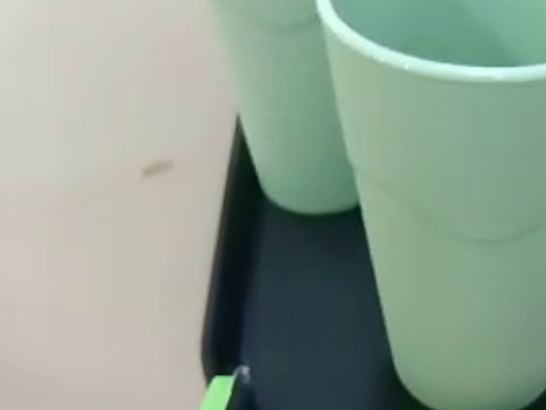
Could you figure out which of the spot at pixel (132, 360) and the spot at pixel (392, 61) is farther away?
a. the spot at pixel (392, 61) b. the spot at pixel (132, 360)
b

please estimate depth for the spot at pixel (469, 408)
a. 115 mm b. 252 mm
b

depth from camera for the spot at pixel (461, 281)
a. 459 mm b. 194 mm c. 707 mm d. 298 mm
b

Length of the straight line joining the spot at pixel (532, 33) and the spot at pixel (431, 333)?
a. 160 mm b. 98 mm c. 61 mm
b

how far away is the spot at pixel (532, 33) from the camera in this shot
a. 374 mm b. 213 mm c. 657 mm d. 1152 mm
b

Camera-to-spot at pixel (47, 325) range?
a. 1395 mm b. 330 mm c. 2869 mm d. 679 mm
b

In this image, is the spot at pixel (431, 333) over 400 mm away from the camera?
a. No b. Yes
a

